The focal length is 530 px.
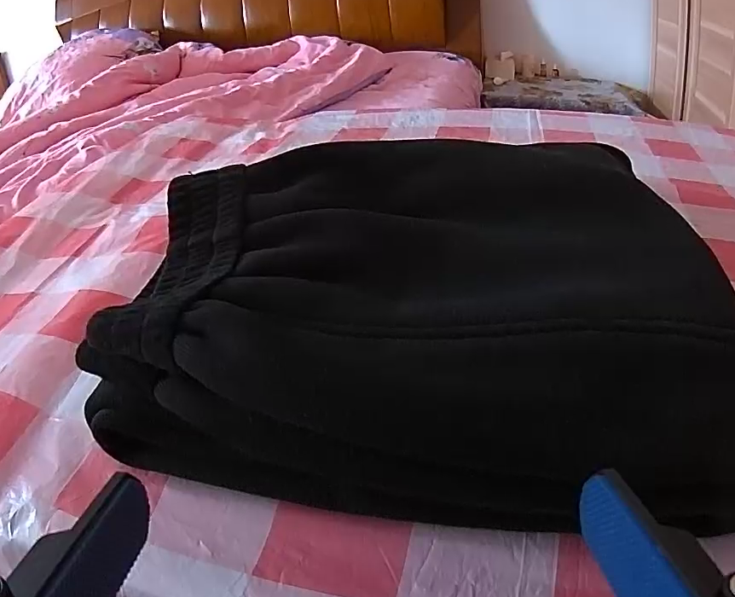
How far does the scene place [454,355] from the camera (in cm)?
17.8

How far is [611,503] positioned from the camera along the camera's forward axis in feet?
0.30

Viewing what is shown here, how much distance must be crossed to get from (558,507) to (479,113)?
1.681 ft

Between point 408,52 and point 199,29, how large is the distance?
2.610 ft

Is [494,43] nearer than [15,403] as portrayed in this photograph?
No

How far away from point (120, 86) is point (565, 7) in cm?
143.8

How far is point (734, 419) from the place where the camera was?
150mm

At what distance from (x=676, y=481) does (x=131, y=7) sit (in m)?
2.28

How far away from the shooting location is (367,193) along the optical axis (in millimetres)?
293

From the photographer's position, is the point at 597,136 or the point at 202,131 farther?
the point at 202,131

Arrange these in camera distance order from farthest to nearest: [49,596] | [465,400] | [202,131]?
[202,131] > [465,400] > [49,596]

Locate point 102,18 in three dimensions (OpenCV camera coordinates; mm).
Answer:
(-1101, -1195, 1784)

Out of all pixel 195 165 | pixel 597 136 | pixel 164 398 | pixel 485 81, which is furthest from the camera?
pixel 485 81

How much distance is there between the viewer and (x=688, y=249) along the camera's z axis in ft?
0.71

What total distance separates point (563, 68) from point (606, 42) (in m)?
0.19

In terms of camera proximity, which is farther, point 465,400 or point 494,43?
point 494,43

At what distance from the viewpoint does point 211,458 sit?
20.3 cm

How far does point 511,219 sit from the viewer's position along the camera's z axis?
0.27 meters

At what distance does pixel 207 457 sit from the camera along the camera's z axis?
0.20 meters

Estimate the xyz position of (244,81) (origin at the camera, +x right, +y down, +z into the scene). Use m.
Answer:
(-0.311, -0.555, 1.238)

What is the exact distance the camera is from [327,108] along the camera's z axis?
3.583 ft

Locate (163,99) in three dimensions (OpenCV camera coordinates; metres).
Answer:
(-0.498, -0.495, 1.162)

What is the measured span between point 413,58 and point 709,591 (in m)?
1.58
